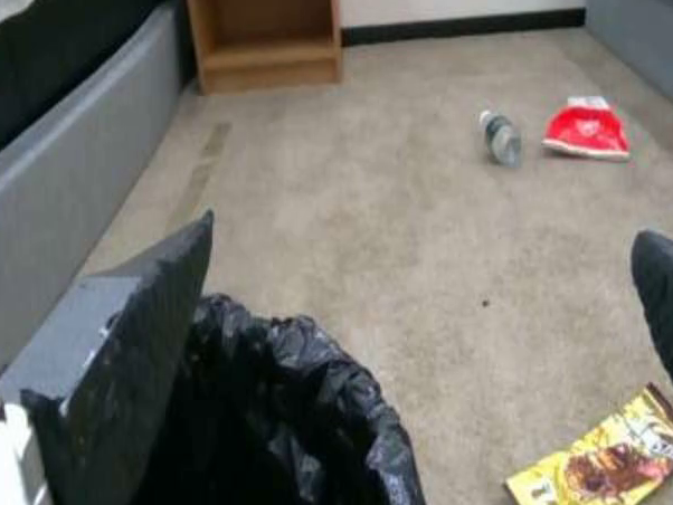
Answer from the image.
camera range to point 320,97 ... 1486 millimeters
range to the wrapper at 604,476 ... 528 millimeters
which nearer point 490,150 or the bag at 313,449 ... the bag at 313,449
